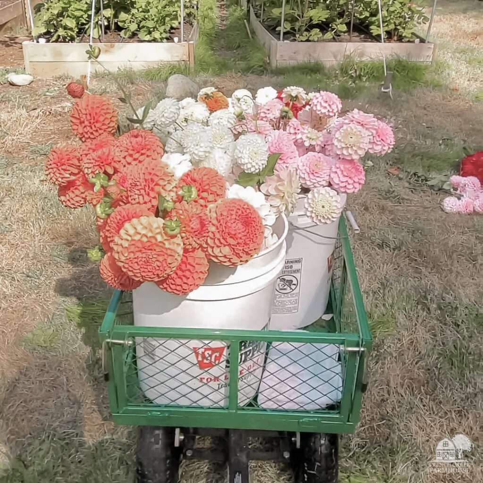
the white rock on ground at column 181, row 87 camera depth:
3.52 m
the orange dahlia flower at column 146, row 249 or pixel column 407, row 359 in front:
The orange dahlia flower at column 146, row 249
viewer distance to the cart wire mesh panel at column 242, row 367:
1.69 m
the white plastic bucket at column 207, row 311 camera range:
1.65 m
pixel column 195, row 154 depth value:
1.67 m
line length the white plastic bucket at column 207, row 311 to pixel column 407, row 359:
0.72 m
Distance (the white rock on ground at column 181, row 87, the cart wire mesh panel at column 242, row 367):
2.06 m
